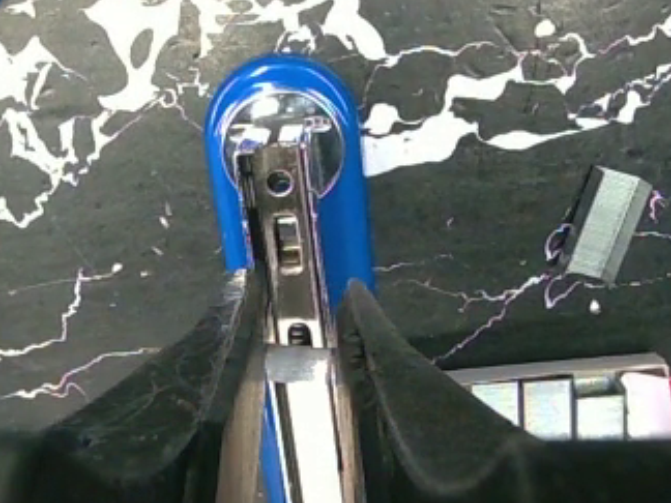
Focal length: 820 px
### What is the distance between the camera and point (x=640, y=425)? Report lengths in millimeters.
213

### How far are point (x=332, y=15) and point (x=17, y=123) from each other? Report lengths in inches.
3.2

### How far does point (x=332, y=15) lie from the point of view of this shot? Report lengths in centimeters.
18.6

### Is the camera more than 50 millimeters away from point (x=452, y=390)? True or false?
True.

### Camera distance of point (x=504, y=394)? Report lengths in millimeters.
209

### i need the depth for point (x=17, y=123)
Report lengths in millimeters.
194

